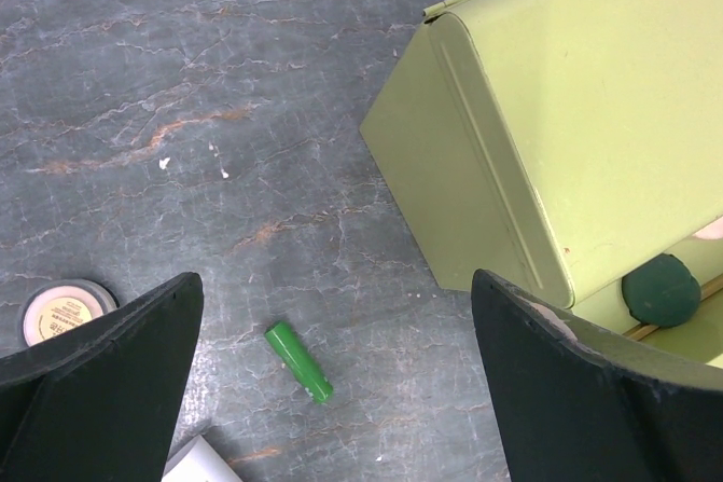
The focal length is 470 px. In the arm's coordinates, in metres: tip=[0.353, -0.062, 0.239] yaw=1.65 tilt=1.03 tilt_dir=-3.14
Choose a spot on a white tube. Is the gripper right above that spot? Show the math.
White tube: at (190, 460)
Spot straight below the gripper: (301, 289)
Offset right in the picture ≈ -0.076 m
Offset up in the picture ≈ -0.114 m
Picture right, in the arm's axes = (cos(yaw), sin(yaw)) = (cos(1.65), sin(1.65)) = (-0.079, 0.997)
Picture up, in the arm's axes = (-sin(yaw), cos(yaw)) = (-0.997, -0.079)
Move = offset right × picture right + offset up × picture up = -0.076 × (-0.079, 0.997) + (-0.114) × (-0.997, -0.079) = (0.120, -0.067) m
Target = tip + move = (0.353, -0.062) + (0.120, -0.067) = (0.473, -0.129) m
Length of the move = √(0.120² + (-0.067)²) = 0.137 m
Lined up (within 0.02 m)? 0.137 ≥ 0.02, so no
